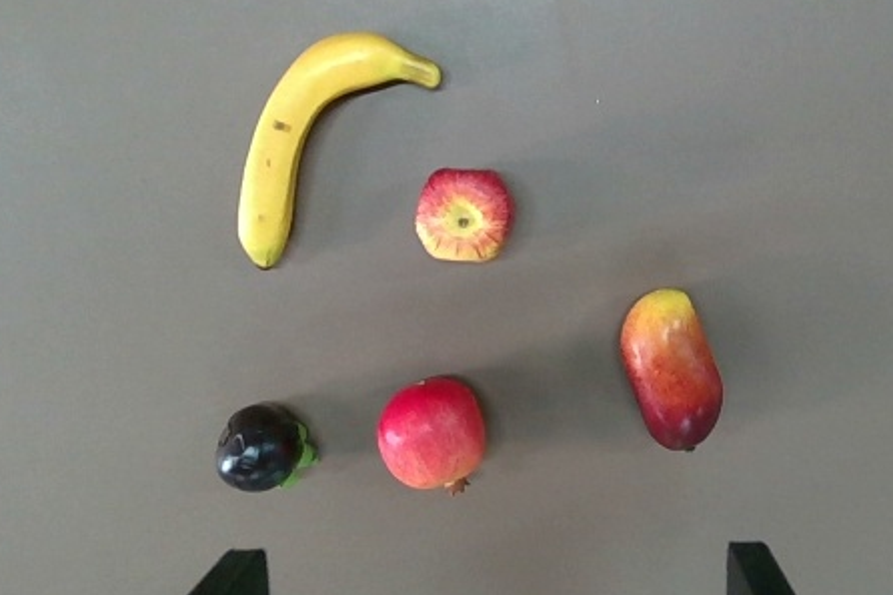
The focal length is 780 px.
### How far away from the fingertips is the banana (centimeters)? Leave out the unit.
42

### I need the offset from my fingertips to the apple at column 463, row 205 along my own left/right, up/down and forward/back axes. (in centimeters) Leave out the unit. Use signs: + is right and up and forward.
(-5, +7, +35)

